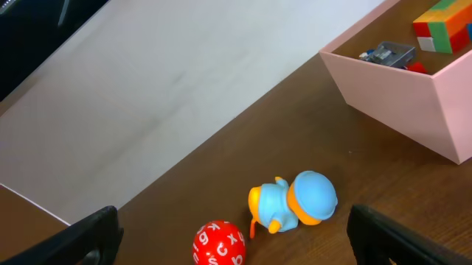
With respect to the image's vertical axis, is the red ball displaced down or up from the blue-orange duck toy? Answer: down
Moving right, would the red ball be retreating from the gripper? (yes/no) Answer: no
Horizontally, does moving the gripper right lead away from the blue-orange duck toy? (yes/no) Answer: no
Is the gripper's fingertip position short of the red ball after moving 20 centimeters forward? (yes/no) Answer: no
